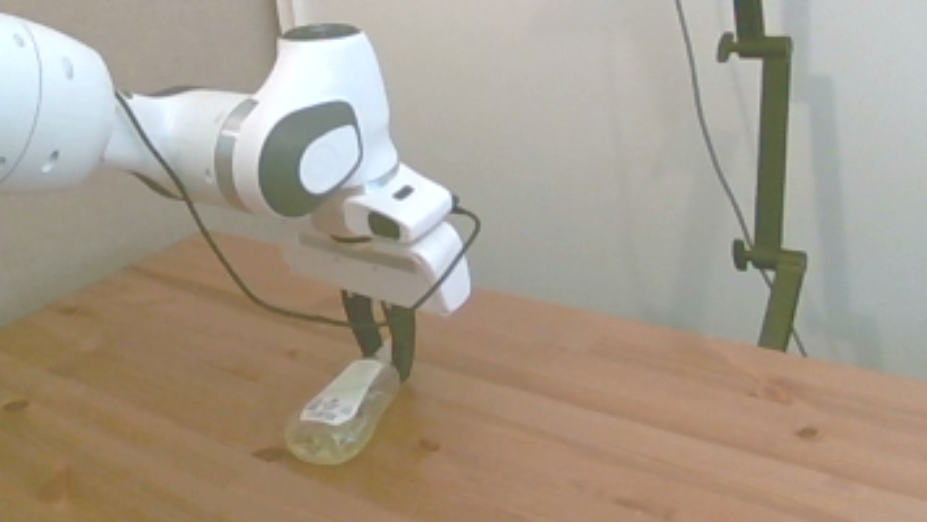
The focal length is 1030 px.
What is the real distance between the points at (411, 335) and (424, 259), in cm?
13.2
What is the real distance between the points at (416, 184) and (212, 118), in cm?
18.9
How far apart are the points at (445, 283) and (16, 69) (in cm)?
41.8
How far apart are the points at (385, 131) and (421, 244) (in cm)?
9.9
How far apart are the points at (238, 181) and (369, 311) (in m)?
0.24
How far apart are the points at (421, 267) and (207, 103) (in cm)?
22.5
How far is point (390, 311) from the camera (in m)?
0.93
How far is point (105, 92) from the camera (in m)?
0.63
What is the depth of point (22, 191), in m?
0.61
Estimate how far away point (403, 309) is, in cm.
92.4
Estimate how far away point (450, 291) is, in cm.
86.0
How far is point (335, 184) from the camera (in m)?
0.80
